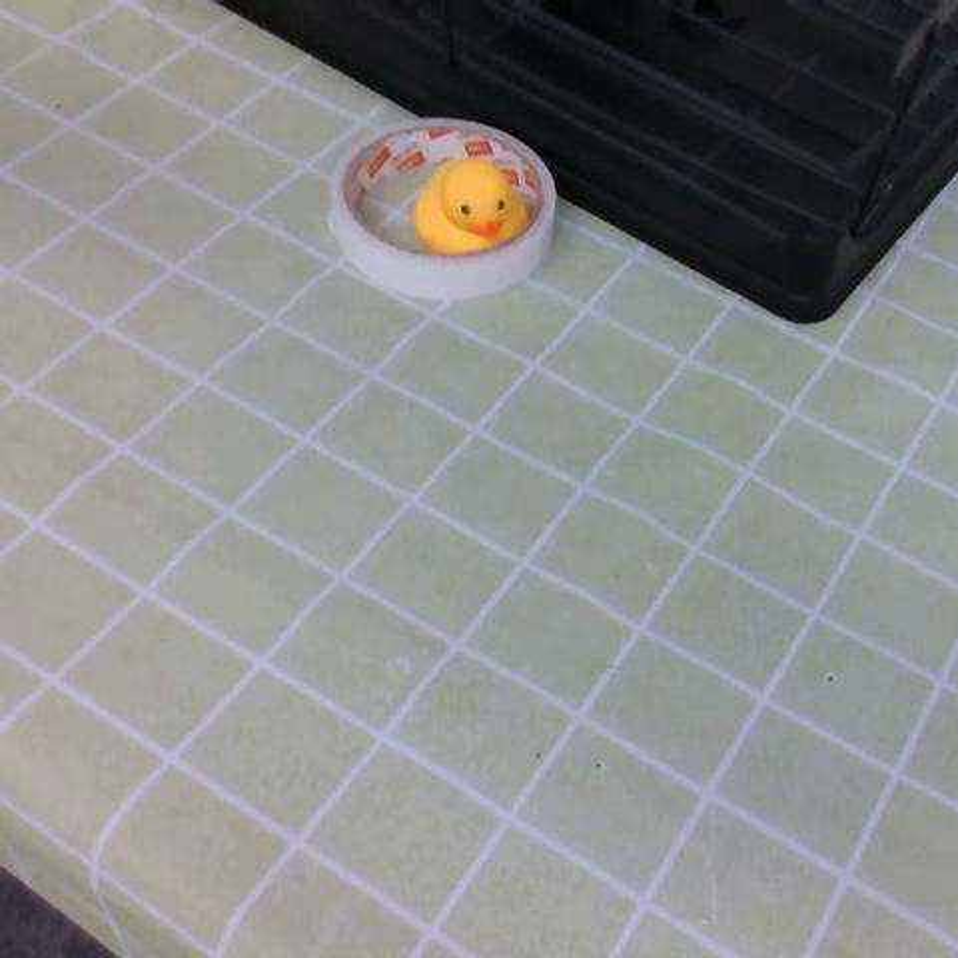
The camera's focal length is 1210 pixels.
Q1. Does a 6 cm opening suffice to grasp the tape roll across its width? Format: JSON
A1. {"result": false}

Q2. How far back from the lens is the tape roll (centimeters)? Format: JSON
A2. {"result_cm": 49.5}

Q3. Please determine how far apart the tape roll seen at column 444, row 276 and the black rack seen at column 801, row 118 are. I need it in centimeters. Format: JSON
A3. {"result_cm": 20.0}

